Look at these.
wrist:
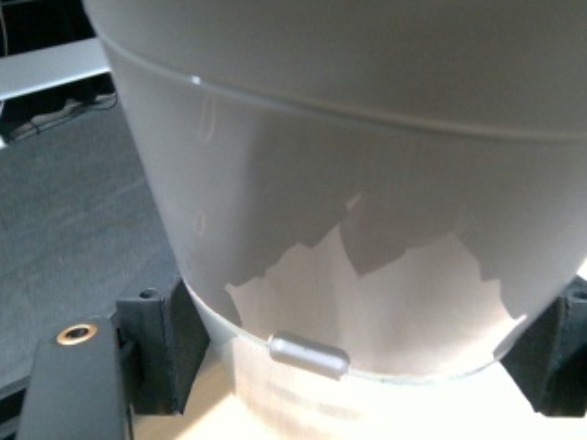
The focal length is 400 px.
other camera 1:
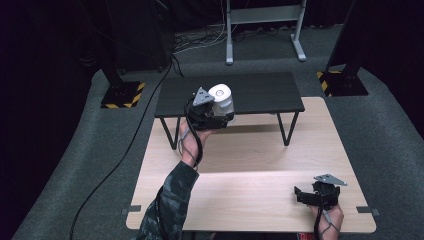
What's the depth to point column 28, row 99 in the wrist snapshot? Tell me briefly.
The depth is 1.8 meters.
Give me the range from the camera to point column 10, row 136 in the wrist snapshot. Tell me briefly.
Roughly 1.8 meters.
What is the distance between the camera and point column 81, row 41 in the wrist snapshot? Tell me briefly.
1.8 meters from the camera.
